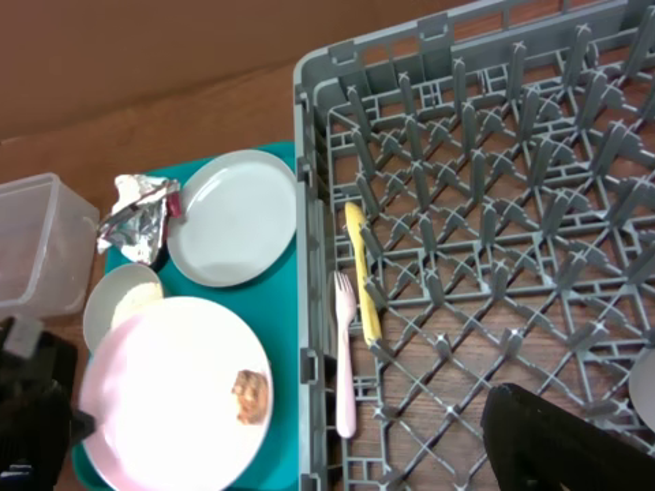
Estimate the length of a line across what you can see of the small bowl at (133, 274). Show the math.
Actual size ≈ 10.6 cm
Edges: (84, 325), (153, 271)
Size in the image = √((153 - 84)² + (325 - 271)²) = 88 px
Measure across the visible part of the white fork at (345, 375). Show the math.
Actual size ≈ 15.5 cm
Edges: (345, 274), (345, 437)
Size in the image = 437 - 274 = 163 px
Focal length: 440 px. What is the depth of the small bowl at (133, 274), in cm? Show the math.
Depth = focal length × actual size / size in the image = 440 × 10.6 / 88 = 53.0 cm
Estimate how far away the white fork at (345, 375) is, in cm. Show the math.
Depth = focal length × actual size / size in the image = 440 × 15.5 / 163 = 41.8 cm
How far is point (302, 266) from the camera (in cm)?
39.9
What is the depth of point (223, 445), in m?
0.448
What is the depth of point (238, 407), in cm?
44.1
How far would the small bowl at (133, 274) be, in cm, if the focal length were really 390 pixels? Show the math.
Depth = focal length × actual size / size in the image = 390 × 10.6 / 88 = 47.0 cm
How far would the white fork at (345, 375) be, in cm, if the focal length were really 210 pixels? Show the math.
Depth = focal length × actual size / size in the image = 210 × 15.5 / 163 = 20.0 cm
